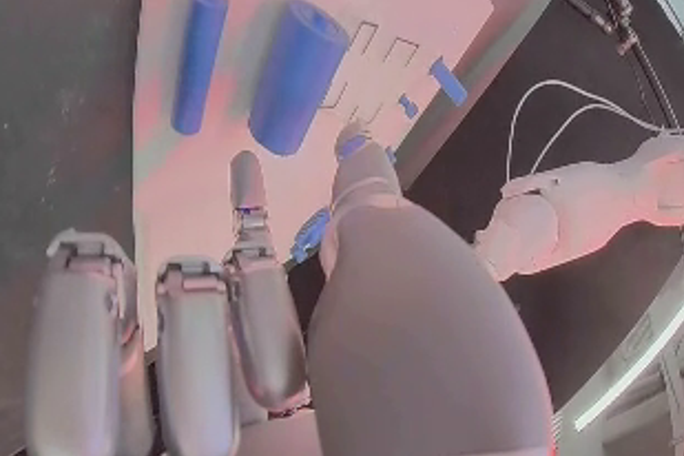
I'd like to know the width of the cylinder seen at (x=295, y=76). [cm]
3.4 centimetres

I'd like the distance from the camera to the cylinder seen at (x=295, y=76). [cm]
13.0 centimetres

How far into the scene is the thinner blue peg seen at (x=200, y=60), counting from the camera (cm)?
10.0 centimetres

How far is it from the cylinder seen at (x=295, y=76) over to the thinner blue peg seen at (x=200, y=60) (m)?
0.046 metres

